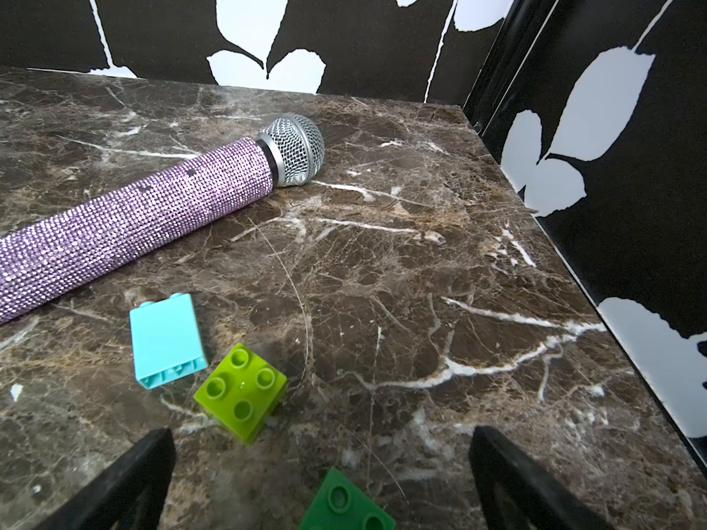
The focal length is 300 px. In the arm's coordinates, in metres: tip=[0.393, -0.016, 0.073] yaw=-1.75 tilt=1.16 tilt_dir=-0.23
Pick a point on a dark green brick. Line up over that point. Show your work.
Dark green brick: at (344, 505)
Going straight down, the gripper lands at: (302, 473)
Gap right in the image ~ 0.016 m
Gap up in the image ~ -0.012 m
Image right, in the arm's axes = (cos(yaw), sin(yaw)) = (cos(-1.75), sin(-1.75)) = (-0.178, -0.984)
Image up, in the arm's axes = (-sin(yaw), cos(yaw)) = (0.984, -0.178)
Move = gap right * image right + gap up * image up = 0.016 * (-0.178, -0.984) + (-0.012) * (0.984, -0.178) = (-0.015, -0.014) m
New position = tip + move = (0.393, -0.016) + (-0.015, -0.014) = (0.378, -0.030) m
Distance to move = sqrt((-0.015)**2 + (-0.014)**2) = 0.021 m
Lined up before moving (within 0.02 m)? 0.021 >= 0.02, so no
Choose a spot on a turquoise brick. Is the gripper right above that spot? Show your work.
Turquoise brick: at (168, 343)
Going straight down, the gripper lands at: (302, 473)
Gap right in the image ~ -0.074 m
Gap up in the image ~ 0.050 m
Image right, in the arm's axes = (cos(yaw), sin(yaw)) = (cos(-1.75), sin(-1.75)) = (-0.178, -0.984)
Image up, in the arm's axes = (-sin(yaw), cos(yaw)) = (0.984, -0.178)
Move = gap right * image right + gap up * image up = -0.074 * (-0.178, -0.984) + 0.050 * (0.984, -0.178) = (0.062, 0.064) m
New position = tip + move = (0.393, -0.016) + (0.062, 0.064) = (0.455, 0.048) m
Distance to move = sqrt(0.062**2 + 0.064**2) = 0.089 m
Lined up (within 0.02 m)? 0.089 >= 0.02, so no
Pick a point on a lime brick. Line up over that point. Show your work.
Lime brick: at (241, 393)
Going straight down, the gripper lands at: (302, 473)
Gap right in the image ~ -0.032 m
Gap up in the image ~ 0.027 m
Image right, in the arm's axes = (cos(yaw), sin(yaw)) = (cos(-1.75), sin(-1.75)) = (-0.178, -0.984)
Image up, in the arm's axes = (-sin(yaw), cos(yaw)) = (0.984, -0.178)
Move = gap right * image right + gap up * image up = -0.032 * (-0.178, -0.984) + 0.027 * (0.984, -0.178) = (0.032, 0.027) m
New position = tip + move = (0.393, -0.016) + (0.032, 0.027) = (0.425, 0.011) m
Distance to move = sqrt(0.032**2 + 0.027**2) = 0.042 m
Lined up before moving (within 0.02 m)? 0.042 >= 0.02, so no
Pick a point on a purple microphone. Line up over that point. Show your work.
Purple microphone: at (103, 238)
Going straight down, the gripper lands at: (302, 473)
Gap right in the image ~ -0.119 m
Gap up in the image ~ 0.098 m
Image right, in the arm's axes = (cos(yaw), sin(yaw)) = (cos(-1.75), sin(-1.75)) = (-0.178, -0.984)
Image up, in the arm's axes = (-sin(yaw), cos(yaw)) = (0.984, -0.178)
Move = gap right * image right + gap up * image up = -0.119 * (-0.178, -0.984) + 0.098 * (0.984, -0.178) = (0.118, 0.100) m
New position = tip + move = (0.393, -0.016) + (0.118, 0.100) = (0.511, 0.084) m
Distance to move = sqrt(0.118**2 + 0.100**2) = 0.155 m
Lined up before moving (within 0.02 m)? 0.155 >= 0.02, so no
